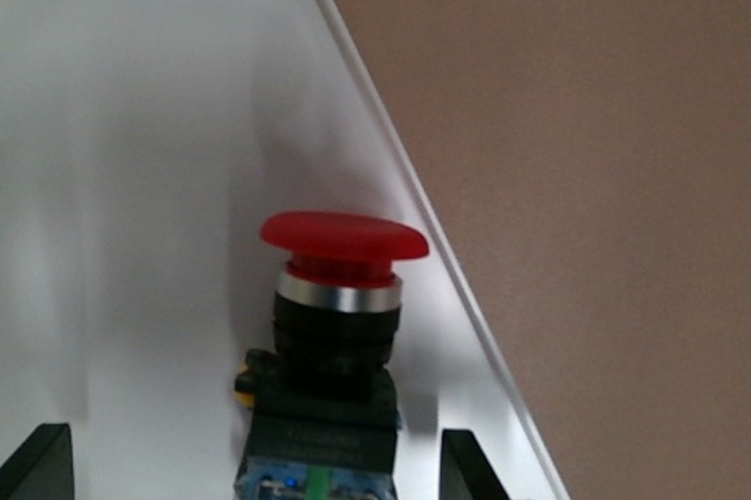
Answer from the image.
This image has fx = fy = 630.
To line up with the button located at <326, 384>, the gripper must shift right.
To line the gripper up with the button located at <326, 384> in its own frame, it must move 0.9 inches up.
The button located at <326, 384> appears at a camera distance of 5.8 inches.
